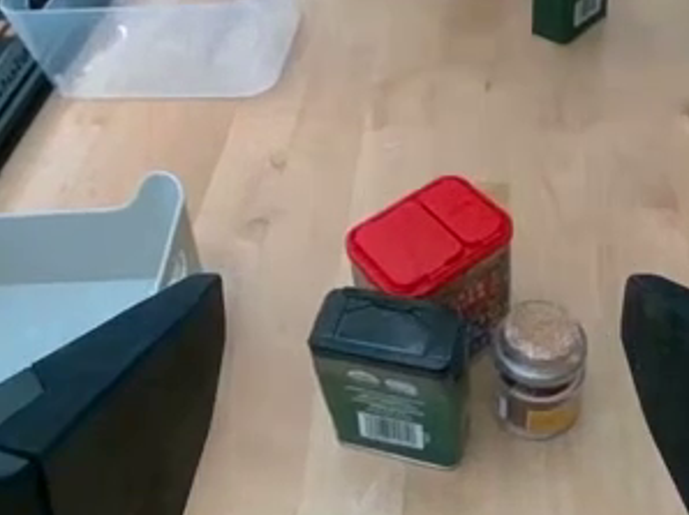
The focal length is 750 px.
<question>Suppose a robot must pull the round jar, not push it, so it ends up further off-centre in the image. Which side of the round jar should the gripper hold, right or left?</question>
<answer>right</answer>
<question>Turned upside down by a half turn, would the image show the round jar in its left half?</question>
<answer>yes</answer>
